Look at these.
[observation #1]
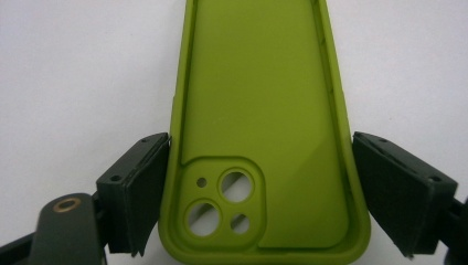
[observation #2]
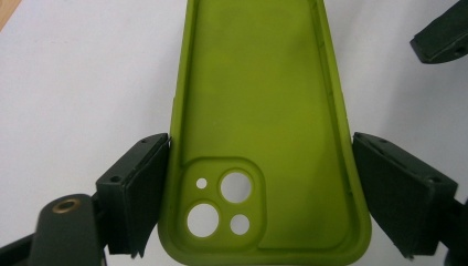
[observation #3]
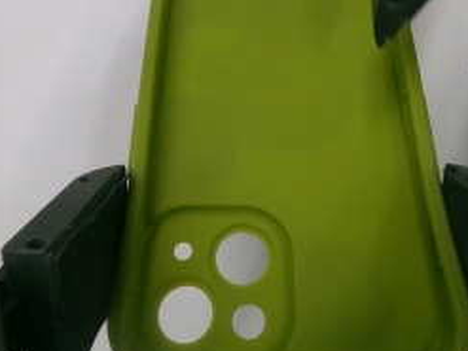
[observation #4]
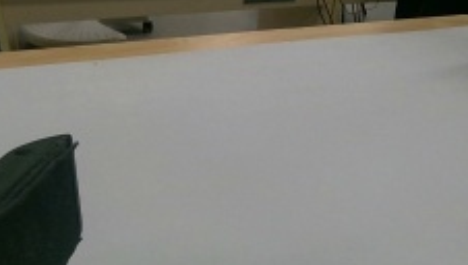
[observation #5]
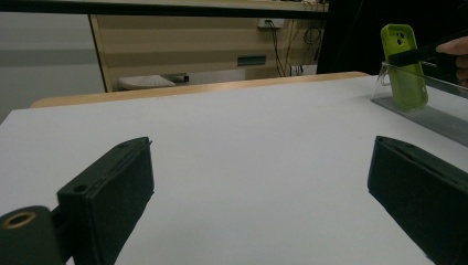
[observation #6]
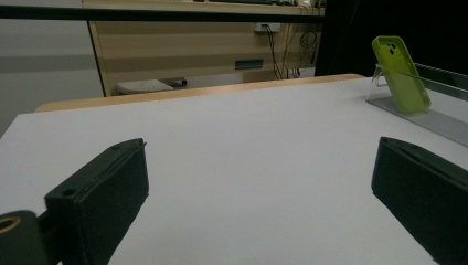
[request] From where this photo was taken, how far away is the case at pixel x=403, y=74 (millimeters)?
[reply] 394
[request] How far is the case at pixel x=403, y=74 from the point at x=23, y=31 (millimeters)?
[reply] 1425
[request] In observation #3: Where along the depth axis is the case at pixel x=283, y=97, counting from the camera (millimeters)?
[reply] 103
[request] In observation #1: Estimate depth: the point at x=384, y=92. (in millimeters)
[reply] 125
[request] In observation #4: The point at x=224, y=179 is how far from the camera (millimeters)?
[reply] 275
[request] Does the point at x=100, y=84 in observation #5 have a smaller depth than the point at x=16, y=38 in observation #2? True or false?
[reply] false
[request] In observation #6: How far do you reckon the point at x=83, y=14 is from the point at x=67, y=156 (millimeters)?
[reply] 857
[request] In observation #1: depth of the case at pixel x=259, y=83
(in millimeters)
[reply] 105
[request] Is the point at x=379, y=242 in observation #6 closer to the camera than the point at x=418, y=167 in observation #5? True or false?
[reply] false
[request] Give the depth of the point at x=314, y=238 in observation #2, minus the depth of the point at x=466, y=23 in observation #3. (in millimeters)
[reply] -107
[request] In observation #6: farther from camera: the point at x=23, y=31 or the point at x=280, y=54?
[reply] point at x=280, y=54
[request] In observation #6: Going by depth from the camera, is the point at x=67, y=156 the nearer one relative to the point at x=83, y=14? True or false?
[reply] true
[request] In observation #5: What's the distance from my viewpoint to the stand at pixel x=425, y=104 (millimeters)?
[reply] 370
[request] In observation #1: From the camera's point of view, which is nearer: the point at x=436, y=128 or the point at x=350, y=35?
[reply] point at x=436, y=128
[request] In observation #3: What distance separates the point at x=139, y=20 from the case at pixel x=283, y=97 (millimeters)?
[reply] 157
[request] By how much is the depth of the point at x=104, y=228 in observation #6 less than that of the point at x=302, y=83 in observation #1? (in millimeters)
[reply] 40
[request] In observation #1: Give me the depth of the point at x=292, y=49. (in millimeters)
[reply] 115
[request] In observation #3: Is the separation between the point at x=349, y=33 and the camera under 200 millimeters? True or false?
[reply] true
